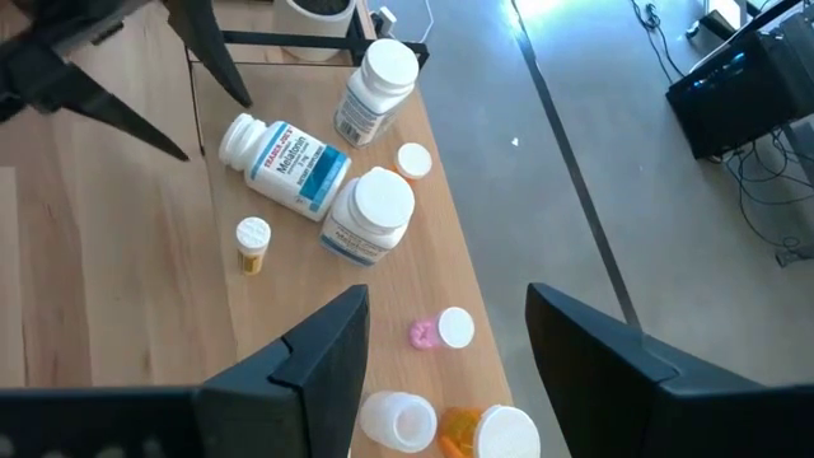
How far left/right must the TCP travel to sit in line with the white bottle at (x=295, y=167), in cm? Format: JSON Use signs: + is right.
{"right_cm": -9.3}
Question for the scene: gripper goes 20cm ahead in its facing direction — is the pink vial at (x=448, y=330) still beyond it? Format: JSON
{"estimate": false}
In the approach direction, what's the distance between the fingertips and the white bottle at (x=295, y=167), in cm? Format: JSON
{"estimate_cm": 18.4}
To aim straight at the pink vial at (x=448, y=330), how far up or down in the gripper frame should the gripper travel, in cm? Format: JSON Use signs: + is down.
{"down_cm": 9.9}
